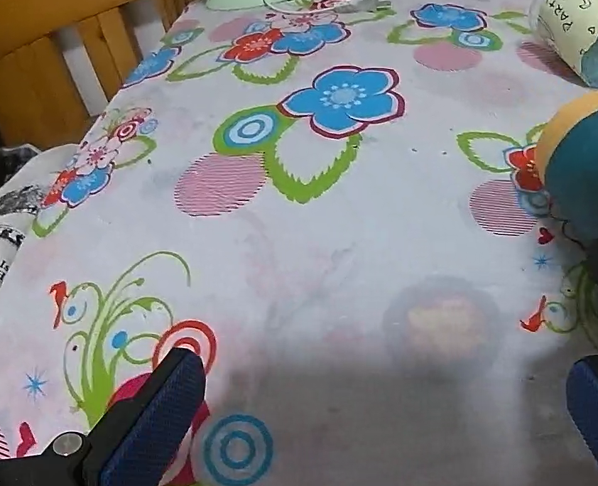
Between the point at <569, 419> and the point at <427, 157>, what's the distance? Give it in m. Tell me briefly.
I get 0.156 metres.

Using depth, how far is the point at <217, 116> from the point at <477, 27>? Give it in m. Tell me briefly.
About 0.245 metres, straight-line.

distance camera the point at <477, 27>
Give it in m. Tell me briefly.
Roughly 0.339 metres from the viewpoint.

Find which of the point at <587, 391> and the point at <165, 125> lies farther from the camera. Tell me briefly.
It would be the point at <165, 125>.

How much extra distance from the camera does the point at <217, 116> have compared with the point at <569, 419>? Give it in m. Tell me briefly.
Depth difference is 0.181 metres.

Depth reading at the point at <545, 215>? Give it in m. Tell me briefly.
0.185 metres, roughly.

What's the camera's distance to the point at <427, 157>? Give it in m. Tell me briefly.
Around 0.229 metres.

